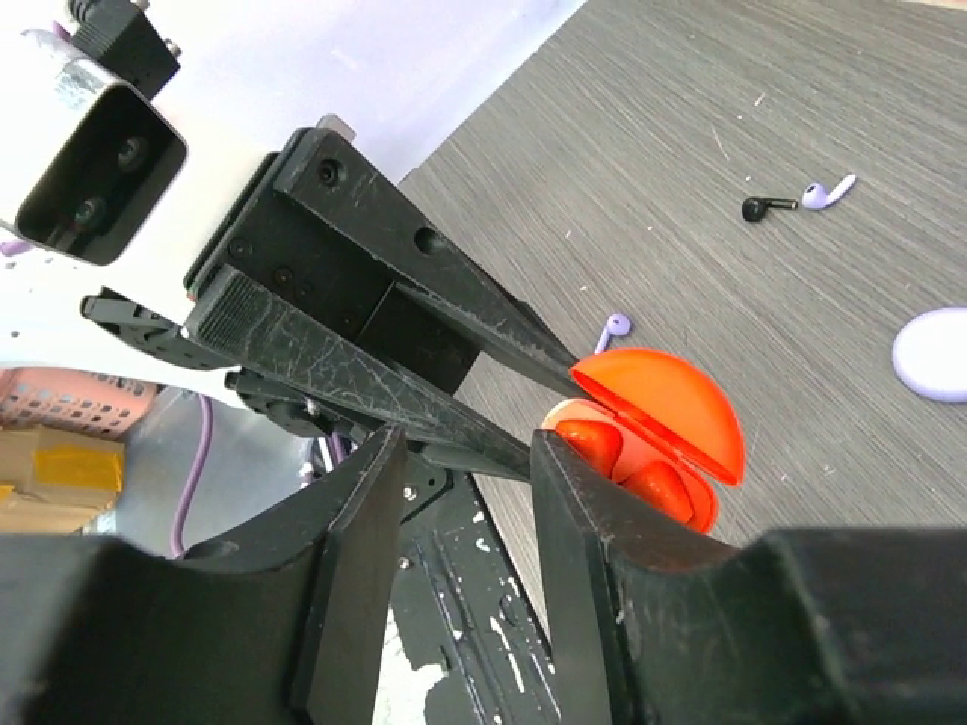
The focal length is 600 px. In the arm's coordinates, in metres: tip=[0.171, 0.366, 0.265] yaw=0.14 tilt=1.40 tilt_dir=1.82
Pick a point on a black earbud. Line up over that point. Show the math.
Black earbud: at (753, 207)
Where the gripper would land: (507, 463)
Gap right in the picture ≈ 0.072 m
Gap up in the picture ≈ 0.225 m
Picture right, in the arm's axes = (cos(yaw), sin(yaw)) = (cos(0.14), sin(0.14)) = (0.990, 0.140)
Picture up, in the arm's axes = (-sin(yaw), cos(yaw)) = (-0.140, 0.990)
Move = gap right × picture right + gap up × picture up = 0.072 × (0.990, 0.140) + 0.225 × (-0.140, 0.990) = (0.040, 0.233) m
New position = tip + move = (0.171, 0.366) + (0.040, 0.233) = (0.211, 0.599) m
Length of the move = √(0.040² + 0.233²) = 0.236 m
Lined up before the move (within 0.02 m)? 0.236 ≥ 0.02, so no
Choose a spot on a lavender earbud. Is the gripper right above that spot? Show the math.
Lavender earbud: at (818, 200)
Where the gripper would land: (507, 463)
Gap right in the picture ≈ 0.109 m
Gap up in the picture ≈ 0.212 m
Picture right, in the arm's axes = (cos(yaw), sin(yaw)) = (cos(0.14), sin(0.14)) = (0.990, 0.140)
Picture up, in the arm's axes = (-sin(yaw), cos(yaw)) = (-0.140, 0.990)
Move = gap right × picture right + gap up × picture up = 0.109 × (0.990, 0.140) + 0.212 × (-0.140, 0.990) = (0.078, 0.225) m
New position = tip + move = (0.171, 0.366) + (0.078, 0.225) = (0.249, 0.591) m
Length of the move = √(0.078² + 0.225²) = 0.238 m
Lined up (within 0.02 m)? 0.238 ≥ 0.02, so no
